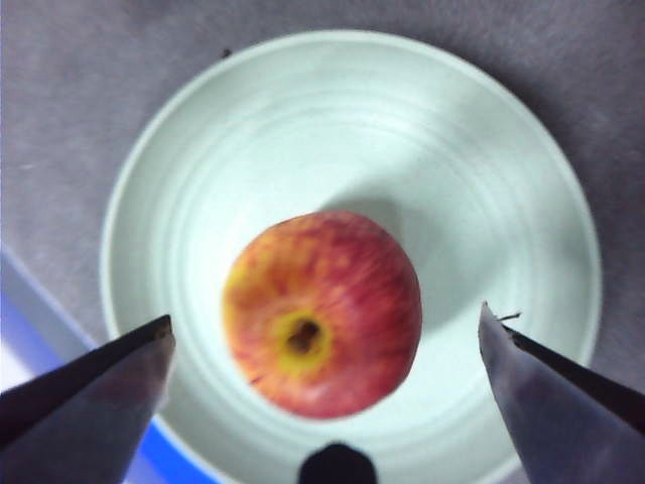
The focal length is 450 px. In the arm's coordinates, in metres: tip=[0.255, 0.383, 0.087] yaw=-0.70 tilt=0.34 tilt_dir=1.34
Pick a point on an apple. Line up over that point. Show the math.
Apple: pixel (319, 327)
Spot straight below the gripper: (330, 328)
Gap right in the picture ≈ -0.003 m
Gap up in the picture ≈ 0.000 m
Picture right, in the arm's axes = (cos(yaw), sin(yaw)) = (cos(-0.70), sin(-0.70)) = (0.765, -0.644)
Picture up, in the arm's axes = (-sin(yaw), cos(yaw)) = (0.644, 0.765)
Move = gap right × picture right + gap up × picture up = -0.003 × (0.765, -0.644) + 0.000 × (0.644, 0.765) = (-0.002, 0.002) m
New position = tip + move = (0.255, 0.383) + (-0.002, 0.002) = (0.253, 0.385) m
Length of the move = √((-0.002)² + 0.002²) = 0.003 m
Lined up before the move (within 0.02 m)? 0.003 < 0.02, so yes
